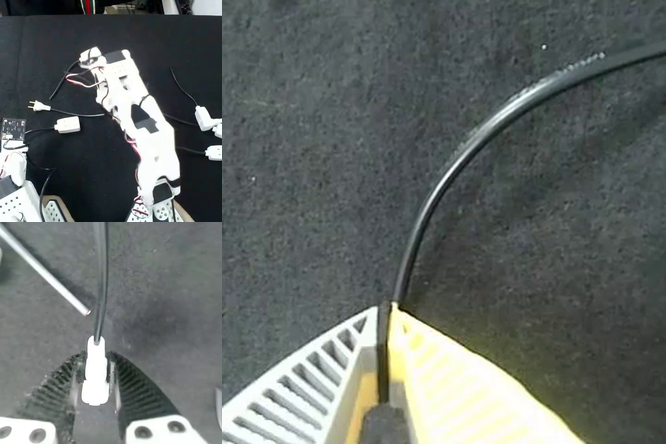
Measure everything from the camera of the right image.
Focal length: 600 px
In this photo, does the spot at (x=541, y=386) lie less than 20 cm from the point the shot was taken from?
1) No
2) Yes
2) Yes
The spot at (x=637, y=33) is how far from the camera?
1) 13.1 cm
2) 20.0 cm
1) 13.1 cm
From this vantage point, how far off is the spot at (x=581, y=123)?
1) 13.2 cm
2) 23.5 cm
1) 13.2 cm
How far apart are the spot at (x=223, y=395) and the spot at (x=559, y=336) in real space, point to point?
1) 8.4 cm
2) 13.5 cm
1) 8.4 cm
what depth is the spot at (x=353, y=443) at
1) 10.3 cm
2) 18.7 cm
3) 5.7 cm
1) 10.3 cm
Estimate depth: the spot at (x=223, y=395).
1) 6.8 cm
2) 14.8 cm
2) 14.8 cm
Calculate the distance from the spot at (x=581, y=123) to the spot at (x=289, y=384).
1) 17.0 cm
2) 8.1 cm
2) 8.1 cm
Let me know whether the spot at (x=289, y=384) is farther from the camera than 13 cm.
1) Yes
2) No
2) No
